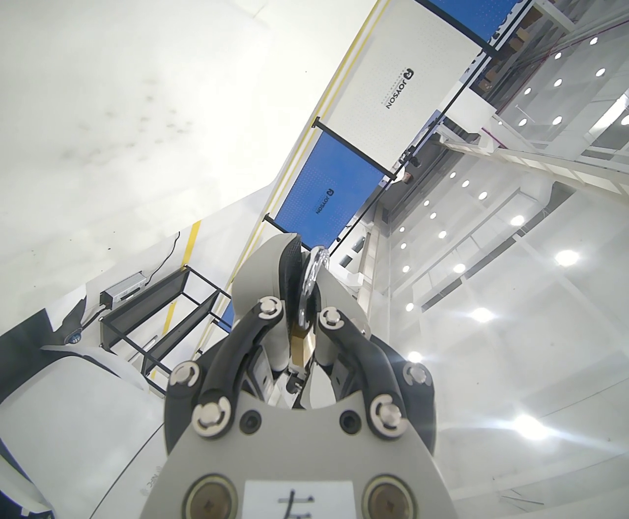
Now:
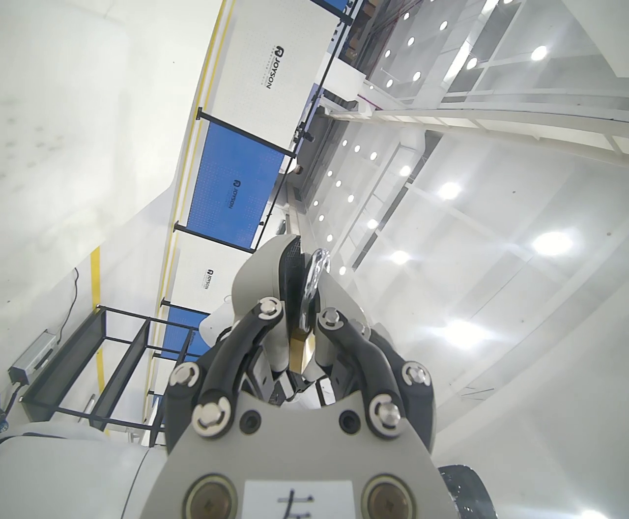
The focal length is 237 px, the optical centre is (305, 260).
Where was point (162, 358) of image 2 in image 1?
[218, 326]
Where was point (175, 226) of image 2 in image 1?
[265, 217]
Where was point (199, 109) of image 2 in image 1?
[317, 118]
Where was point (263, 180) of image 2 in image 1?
[356, 194]
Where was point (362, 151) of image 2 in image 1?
[470, 188]
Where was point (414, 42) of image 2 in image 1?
[562, 84]
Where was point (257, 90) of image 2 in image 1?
[375, 108]
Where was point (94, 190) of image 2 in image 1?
[206, 174]
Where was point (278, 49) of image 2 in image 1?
[408, 71]
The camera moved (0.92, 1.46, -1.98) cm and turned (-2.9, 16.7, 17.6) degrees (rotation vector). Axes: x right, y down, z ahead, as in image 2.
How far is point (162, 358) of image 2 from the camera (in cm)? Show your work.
Same point in image 1: (218, 326)
Lens distortion: small
With the camera's turn undone = (218, 326) rotated by (2.9, -16.7, -17.6) degrees = (159, 360)
Disparity in x = 159 - 162 = -3 px, too small to triangulate
Depth: about 482.4 cm
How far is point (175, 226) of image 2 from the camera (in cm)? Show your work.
Same point in image 1: (265, 217)
Lens distortion: small
With the camera's turn undone = (265, 217) rotated by (2.9, -16.7, -17.6) degrees = (173, 227)
Disparity in x = 173 - 175 = -2 px, too small to triangulate
Depth: about 333.2 cm
